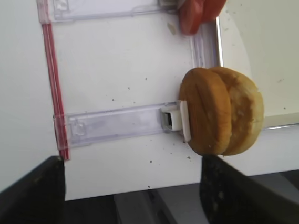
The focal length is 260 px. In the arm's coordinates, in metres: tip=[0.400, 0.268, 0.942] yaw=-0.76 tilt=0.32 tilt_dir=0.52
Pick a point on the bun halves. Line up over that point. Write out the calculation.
Bun halves: pixel (222, 117)
Spot straight below the gripper: (117, 127)
Gap right in the image: about 0.083 m
Gap up in the image: about 0.018 m
Image right, in the arm's axes = (cos(yaw), sin(yaw)) = (cos(-0.76), sin(-0.76)) = (0.725, -0.689)
Image up, in the arm's axes = (-sin(yaw), cos(yaw)) = (0.689, 0.725)
Move = gap right * image right + gap up * image up = 0.083 * (0.725, -0.689) + 0.018 * (0.689, 0.725) = (0.073, -0.044) m
Goal = tip + move = (0.400, 0.268) + (0.073, -0.044) = (0.473, 0.224) m
Distance to move = sqrt(0.073^2 + (-0.044)^2) = 0.085 m
Lined up already (within 0.02 m)? 0.085 >= 0.02, so no
